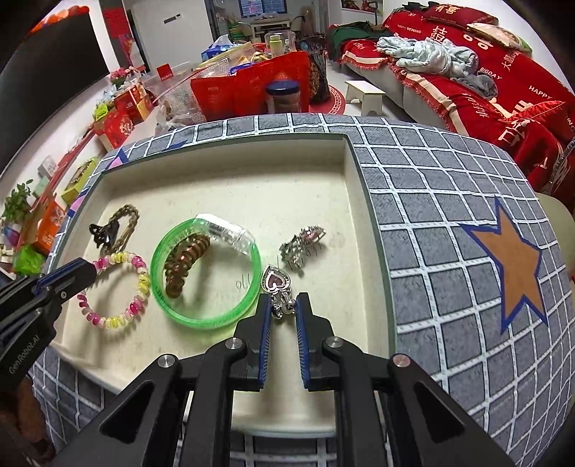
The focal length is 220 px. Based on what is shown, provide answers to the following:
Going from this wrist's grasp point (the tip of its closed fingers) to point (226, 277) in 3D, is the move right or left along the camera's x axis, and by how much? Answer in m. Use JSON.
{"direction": "left", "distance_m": 0.039}

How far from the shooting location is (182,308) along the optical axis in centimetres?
13.8

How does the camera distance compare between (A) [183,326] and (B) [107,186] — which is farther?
(B) [107,186]

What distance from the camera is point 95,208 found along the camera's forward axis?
197mm

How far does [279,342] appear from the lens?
0.124 meters

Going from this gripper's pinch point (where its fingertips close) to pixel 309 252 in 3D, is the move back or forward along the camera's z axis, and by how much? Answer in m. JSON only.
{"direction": "forward", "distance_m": 0.023}

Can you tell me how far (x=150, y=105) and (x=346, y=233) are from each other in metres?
2.756

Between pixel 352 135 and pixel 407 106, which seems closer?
pixel 352 135

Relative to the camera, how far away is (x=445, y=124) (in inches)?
26.96

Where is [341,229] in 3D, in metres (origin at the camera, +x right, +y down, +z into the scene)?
(0.045, -0.012, 0.161)

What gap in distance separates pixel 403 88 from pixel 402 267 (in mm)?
1389

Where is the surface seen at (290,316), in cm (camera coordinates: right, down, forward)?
(0.6, 4.3, 13.1)

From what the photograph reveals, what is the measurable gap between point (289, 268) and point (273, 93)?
1.700 ft

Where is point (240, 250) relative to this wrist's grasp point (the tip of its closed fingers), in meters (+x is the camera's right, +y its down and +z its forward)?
(-0.028, -0.034, 0.015)

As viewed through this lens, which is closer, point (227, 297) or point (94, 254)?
point (227, 297)

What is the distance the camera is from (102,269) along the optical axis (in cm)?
15.5

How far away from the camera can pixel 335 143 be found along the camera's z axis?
0.177 metres

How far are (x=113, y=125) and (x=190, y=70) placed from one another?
60.74 inches

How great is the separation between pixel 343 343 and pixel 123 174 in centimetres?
27.3

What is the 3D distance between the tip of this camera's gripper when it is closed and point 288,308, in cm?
0.3

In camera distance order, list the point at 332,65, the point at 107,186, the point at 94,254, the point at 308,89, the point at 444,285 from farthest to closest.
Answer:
1. the point at 332,65
2. the point at 308,89
3. the point at 107,186
4. the point at 94,254
5. the point at 444,285

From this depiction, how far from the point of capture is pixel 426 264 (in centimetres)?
14.1

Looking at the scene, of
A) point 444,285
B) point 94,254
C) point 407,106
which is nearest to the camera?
point 444,285

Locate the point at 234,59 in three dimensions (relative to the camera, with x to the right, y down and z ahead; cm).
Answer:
(-18.5, -73.3, 62.7)

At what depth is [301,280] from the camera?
143 millimetres

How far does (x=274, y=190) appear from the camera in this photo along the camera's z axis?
18.7 centimetres

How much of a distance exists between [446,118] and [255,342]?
1.124 m
